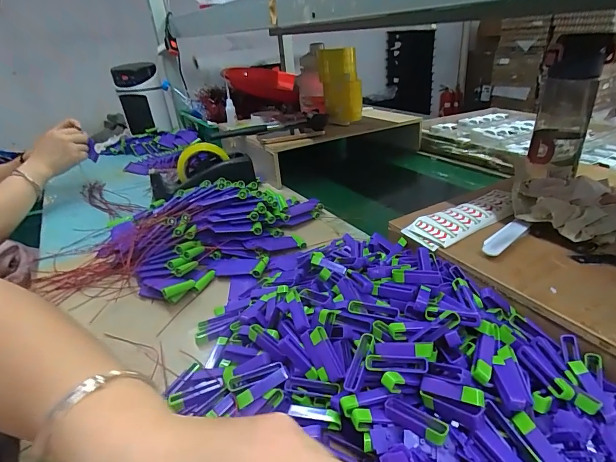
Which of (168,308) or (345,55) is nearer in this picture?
(168,308)

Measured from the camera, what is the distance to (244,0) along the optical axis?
25.27 inches

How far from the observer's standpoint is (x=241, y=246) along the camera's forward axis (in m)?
0.518

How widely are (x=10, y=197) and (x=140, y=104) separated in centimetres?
52.2

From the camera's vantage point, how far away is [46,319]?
10.42 inches

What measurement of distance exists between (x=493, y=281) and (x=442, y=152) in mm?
615

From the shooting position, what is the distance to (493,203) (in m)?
0.460

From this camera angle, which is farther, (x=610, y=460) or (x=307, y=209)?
(x=307, y=209)

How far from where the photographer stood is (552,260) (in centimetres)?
36.0

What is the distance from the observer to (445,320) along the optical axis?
28.0 cm

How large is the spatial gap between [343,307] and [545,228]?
0.268m

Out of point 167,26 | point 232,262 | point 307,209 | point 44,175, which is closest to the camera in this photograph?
point 232,262

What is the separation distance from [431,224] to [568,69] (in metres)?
0.298

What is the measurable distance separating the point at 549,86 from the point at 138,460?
1.981ft

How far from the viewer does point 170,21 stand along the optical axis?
1.056 meters

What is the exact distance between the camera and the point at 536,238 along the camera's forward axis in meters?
0.400

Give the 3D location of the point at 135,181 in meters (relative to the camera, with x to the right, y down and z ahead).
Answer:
(-0.402, -0.117, 0.890)

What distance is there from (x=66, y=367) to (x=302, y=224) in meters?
0.415

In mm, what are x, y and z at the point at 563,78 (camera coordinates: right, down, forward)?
(355, -212, 457)

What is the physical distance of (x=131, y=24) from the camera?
122.2cm

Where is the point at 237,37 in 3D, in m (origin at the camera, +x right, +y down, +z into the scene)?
(-0.402, -1.134, 2.137)

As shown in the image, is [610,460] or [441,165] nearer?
[610,460]

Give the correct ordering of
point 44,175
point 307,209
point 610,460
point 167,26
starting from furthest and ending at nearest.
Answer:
1. point 167,26
2. point 44,175
3. point 307,209
4. point 610,460
